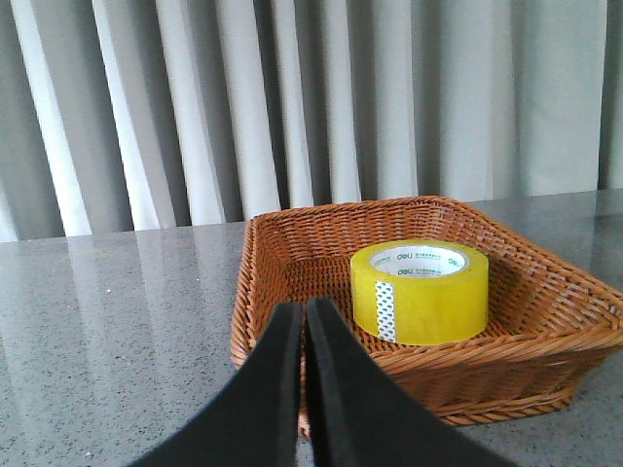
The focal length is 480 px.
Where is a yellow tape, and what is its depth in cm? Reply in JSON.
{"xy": [419, 289], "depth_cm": 34.6}
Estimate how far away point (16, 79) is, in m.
0.743
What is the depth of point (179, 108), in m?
0.742
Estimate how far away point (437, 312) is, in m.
0.348
